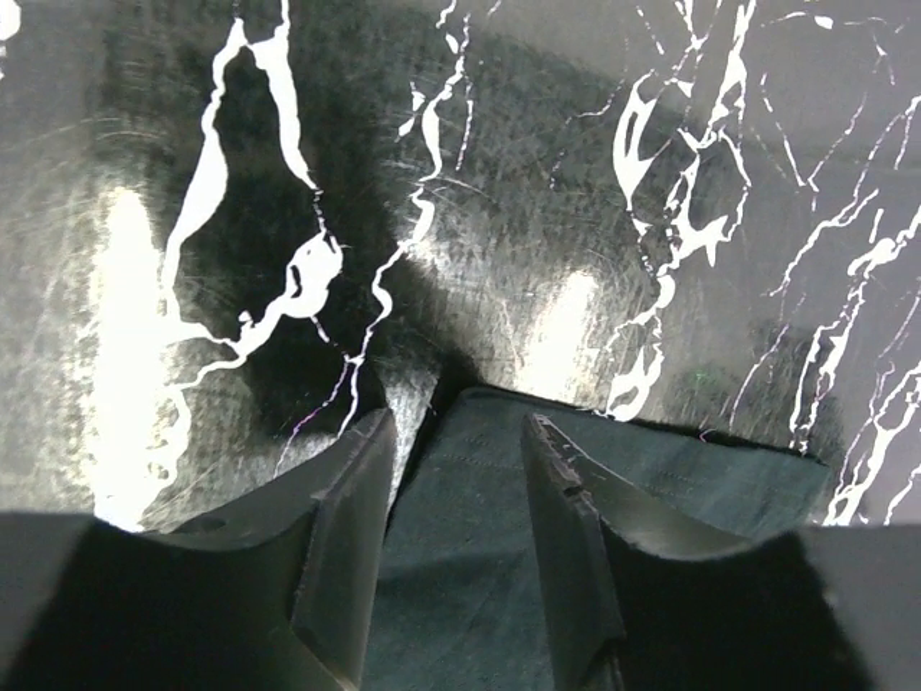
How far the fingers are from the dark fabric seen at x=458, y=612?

7.6 cm.

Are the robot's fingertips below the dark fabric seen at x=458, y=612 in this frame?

No.

